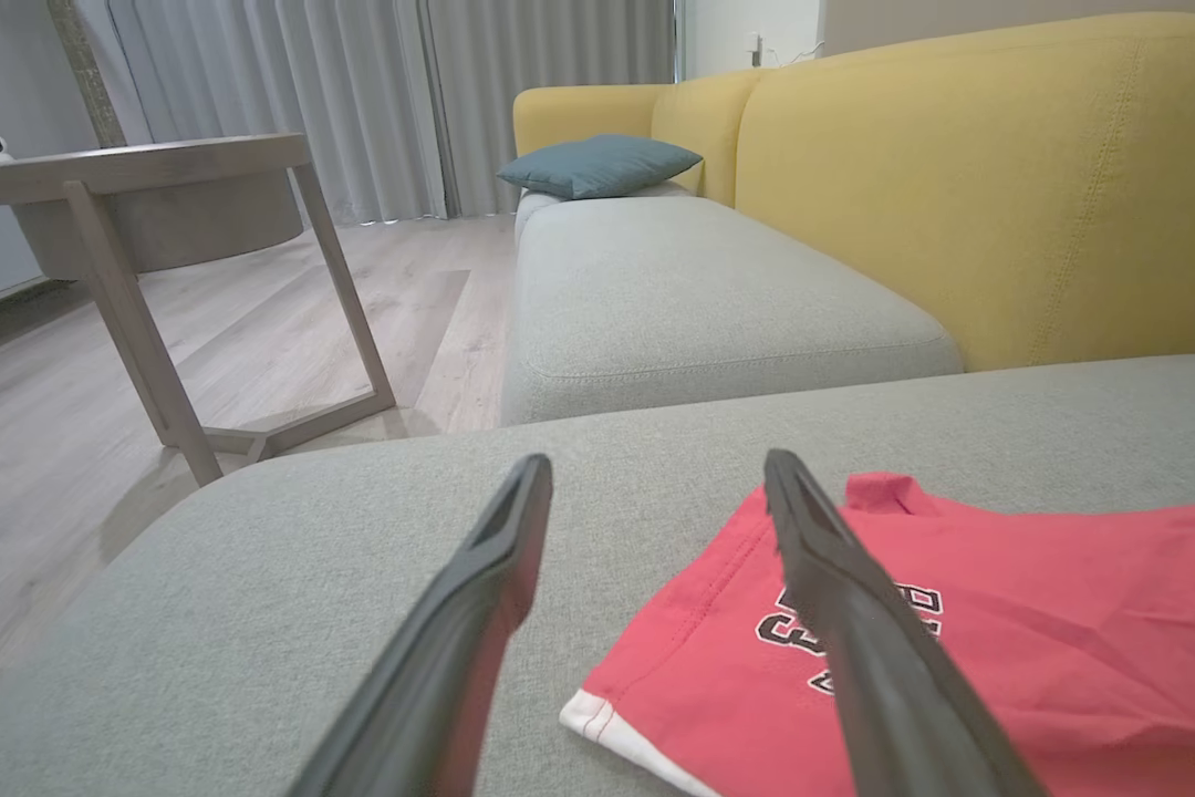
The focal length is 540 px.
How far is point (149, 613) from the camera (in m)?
0.270
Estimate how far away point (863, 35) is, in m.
1.403
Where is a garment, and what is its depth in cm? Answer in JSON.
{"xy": [1055, 621], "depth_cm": 17.7}
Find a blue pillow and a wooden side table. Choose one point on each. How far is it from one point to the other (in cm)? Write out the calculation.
Blue pillow: pixel (599, 165), depth ≈ 156.6 cm
Wooden side table: pixel (146, 199), depth ≈ 68.3 cm
Gap across the image ≈ 68.3 cm
Depth gap = 156.6 − 68.3 = 88.3 cm
Distance = √(gap across the image² + depth gap²) = √(68.3² + 88.3²) = 111.6 cm
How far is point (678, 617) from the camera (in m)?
0.229
